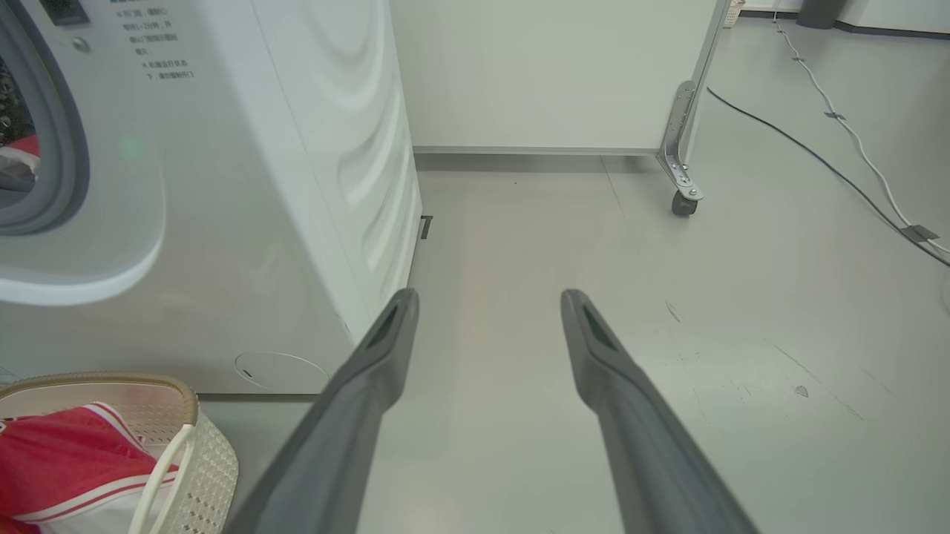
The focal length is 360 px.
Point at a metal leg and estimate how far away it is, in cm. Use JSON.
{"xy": [687, 195], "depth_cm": 75.3}
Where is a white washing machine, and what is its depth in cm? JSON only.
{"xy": [209, 228], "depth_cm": 28.7}
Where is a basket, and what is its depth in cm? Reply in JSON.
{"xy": [153, 399], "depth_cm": 39.7}
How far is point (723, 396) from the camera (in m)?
0.51
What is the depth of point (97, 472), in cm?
33.5
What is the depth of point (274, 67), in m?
0.25
